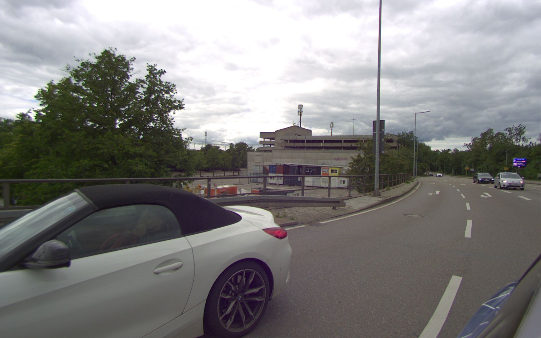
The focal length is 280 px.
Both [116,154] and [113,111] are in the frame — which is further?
[113,111]

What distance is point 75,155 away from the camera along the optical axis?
1646 cm

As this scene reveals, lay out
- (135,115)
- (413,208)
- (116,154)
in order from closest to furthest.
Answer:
1. (413,208)
2. (116,154)
3. (135,115)

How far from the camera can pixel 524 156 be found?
68897 millimetres

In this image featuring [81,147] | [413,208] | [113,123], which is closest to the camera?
[413,208]

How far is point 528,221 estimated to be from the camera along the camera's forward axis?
8.23 meters

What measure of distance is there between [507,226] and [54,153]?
76.1 ft

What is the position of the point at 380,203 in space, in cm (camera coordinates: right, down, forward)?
(510, 163, 1251)

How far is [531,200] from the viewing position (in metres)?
14.3

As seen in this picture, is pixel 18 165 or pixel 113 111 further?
pixel 18 165

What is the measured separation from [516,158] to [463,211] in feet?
264

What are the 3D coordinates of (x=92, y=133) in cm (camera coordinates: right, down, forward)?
(-961, -174, 1542)

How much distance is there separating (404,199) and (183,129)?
14.8 m

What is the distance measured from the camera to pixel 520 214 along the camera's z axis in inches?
376

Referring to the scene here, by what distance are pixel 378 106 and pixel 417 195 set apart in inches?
238

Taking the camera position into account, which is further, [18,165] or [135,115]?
[18,165]

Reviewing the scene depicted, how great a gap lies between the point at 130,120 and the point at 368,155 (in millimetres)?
25107

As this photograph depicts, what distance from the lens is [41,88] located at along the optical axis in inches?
848

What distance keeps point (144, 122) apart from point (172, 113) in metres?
3.27

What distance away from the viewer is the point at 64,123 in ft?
48.6

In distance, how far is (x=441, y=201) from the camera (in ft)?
45.0

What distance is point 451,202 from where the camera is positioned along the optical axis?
13.2m

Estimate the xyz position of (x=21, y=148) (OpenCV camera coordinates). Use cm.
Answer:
(-1677, -112, 1912)
